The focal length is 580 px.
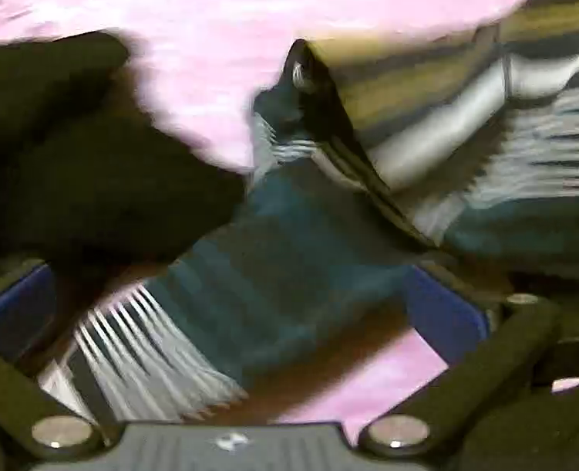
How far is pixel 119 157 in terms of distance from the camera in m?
0.428

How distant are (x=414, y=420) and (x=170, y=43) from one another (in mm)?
606

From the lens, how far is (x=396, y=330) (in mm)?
396

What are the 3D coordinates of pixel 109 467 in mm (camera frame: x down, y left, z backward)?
(27, 19, -59)

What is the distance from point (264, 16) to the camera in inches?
23.93

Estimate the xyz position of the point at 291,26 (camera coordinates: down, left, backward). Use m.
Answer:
(-0.222, -0.003, -0.592)

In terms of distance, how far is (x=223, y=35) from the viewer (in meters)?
0.603

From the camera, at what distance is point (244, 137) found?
520 millimetres

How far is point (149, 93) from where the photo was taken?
571 mm

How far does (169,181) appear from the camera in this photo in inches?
16.87

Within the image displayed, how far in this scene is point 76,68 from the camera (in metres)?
0.445

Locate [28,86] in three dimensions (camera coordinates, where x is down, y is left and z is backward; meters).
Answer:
(-0.114, 0.207, -0.413)

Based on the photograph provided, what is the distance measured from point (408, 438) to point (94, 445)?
37 mm

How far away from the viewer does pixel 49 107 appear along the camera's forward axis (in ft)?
1.367
